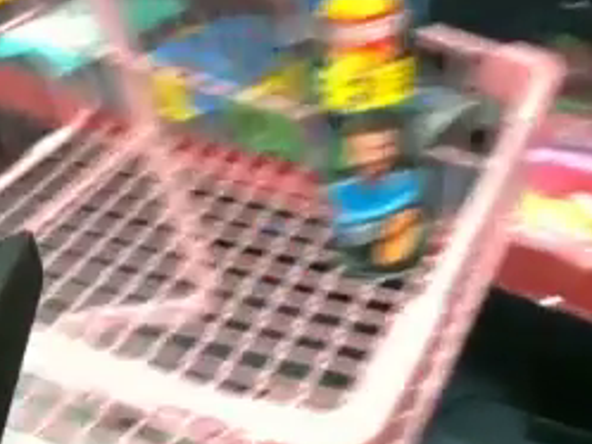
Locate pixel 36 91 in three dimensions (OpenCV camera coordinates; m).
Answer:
(-0.283, -0.141, 0.866)

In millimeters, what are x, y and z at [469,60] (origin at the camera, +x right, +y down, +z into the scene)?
(102, -93, 464)

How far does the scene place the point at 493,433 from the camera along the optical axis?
947mm

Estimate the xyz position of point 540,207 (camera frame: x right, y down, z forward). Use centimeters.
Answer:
(20.7, -1.0, 65.8)

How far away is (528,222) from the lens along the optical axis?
0.648 metres

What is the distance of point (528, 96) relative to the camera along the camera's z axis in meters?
0.444

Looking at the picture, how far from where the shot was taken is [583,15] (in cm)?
81.7

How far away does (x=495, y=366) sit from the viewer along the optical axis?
1013mm

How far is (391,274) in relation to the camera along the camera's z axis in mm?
474

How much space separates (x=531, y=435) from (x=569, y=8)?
1.638 feet

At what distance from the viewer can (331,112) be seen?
1.373ft

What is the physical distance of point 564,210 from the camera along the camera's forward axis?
0.654 meters

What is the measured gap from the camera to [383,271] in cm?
47.3
